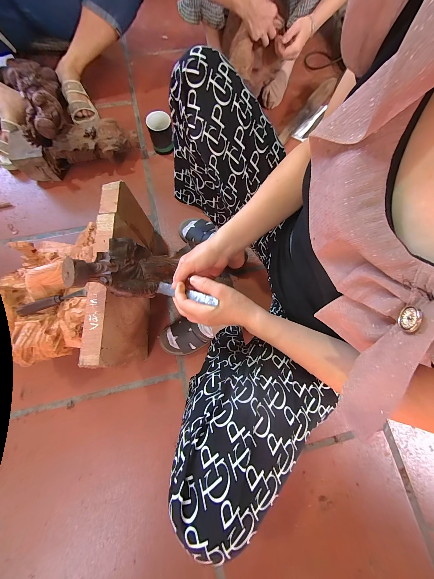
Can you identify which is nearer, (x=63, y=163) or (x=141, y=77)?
(x=63, y=163)

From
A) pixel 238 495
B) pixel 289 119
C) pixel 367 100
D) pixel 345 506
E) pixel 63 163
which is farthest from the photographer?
pixel 289 119

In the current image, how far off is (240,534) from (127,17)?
50.14 inches

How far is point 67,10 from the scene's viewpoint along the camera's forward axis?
706mm

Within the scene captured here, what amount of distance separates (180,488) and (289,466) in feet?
0.472

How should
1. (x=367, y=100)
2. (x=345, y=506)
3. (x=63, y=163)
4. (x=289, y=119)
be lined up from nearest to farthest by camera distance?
1. (x=367, y=100)
2. (x=345, y=506)
3. (x=63, y=163)
4. (x=289, y=119)

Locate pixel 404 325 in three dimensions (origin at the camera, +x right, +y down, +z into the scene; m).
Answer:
(0.124, 0.024, 0.138)

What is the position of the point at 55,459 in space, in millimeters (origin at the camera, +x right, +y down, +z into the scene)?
(-410, 432, 528)

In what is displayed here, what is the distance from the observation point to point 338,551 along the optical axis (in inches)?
21.16

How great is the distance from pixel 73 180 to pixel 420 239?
0.927m

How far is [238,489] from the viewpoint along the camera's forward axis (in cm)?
24.5

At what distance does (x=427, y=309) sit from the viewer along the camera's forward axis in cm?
13.1

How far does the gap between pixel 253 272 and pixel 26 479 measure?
2.634 ft

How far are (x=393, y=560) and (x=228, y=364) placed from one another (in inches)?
28.62

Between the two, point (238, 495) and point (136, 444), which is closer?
point (238, 495)

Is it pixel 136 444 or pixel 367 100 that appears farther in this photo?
pixel 136 444

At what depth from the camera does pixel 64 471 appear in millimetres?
522

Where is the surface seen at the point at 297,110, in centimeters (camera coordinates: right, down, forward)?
(33.0, -73.6, 85.6)

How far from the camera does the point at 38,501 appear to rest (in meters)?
0.504

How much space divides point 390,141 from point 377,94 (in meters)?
0.029

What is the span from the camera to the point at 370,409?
0.465 feet

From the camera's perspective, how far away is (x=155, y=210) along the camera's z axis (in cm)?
71.5

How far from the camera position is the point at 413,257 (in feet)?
0.433
